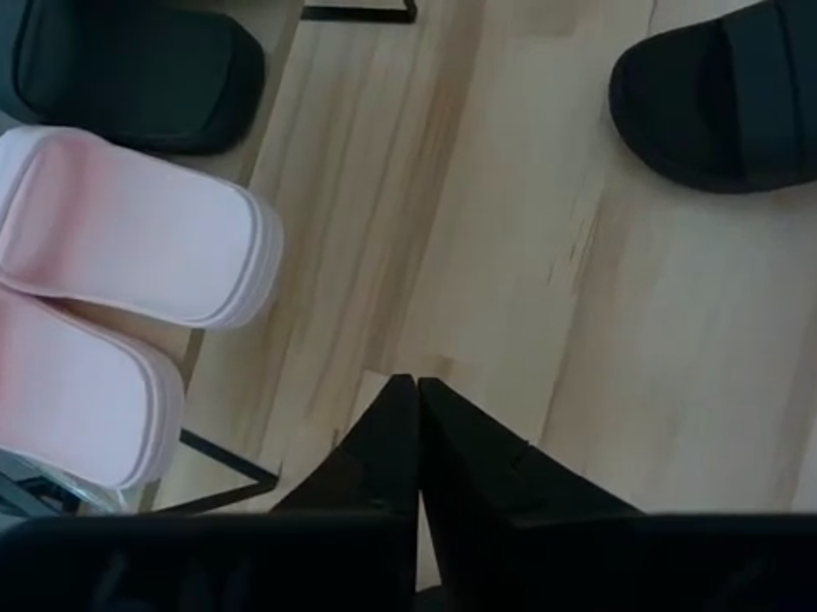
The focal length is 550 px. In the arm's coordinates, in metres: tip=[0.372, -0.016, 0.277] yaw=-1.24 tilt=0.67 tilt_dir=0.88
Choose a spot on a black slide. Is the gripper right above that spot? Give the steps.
Black slide: at (758, 96)
Where the gripper would land: (545, 420)
Error right in the image: about 0.126 m
Error up in the image: about 0.168 m
Image right, in the arm's axes = (cos(yaw), sin(yaw)) = (cos(-1.24), sin(-1.24)) = (0.325, -0.946)
Image up, in the arm's axes = (-sin(yaw), cos(yaw)) = (0.946, 0.325)
Move = error right * image right + error up * image up = 0.126 * (0.325, -0.946) + 0.168 * (0.946, 0.325) = (0.200, -0.065) m
Target = tip + move = (0.372, -0.016) + (0.200, -0.065) = (0.572, -0.081) m
Distance to move = sqrt(0.200^2 + (-0.065)^2) = 0.210 m
Lined up (within 0.02 m)? 0.210 >= 0.02, so no
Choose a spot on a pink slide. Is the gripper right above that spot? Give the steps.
Pink slide: at (87, 221)
Where the gripper would land: (545, 420)
Error right in the image: about -0.224 m
Error up in the image: about 0.110 m
Image right, in the arm's axes = (cos(yaw), sin(yaw)) = (cos(-1.24), sin(-1.24)) = (0.325, -0.946)
Image up, in the arm's axes = (-sin(yaw), cos(yaw)) = (0.946, 0.325)
Move = error right * image right + error up * image up = -0.224 * (0.325, -0.946) + 0.110 * (0.946, 0.325) = (0.031, 0.248) m
Target = tip + move = (0.372, -0.016) + (0.031, 0.248) = (0.403, 0.232) m
Distance to move = sqrt(0.031^2 + 0.248^2) = 0.250 m
Lined up (within 0.02 m)? 0.250 >= 0.02, so no
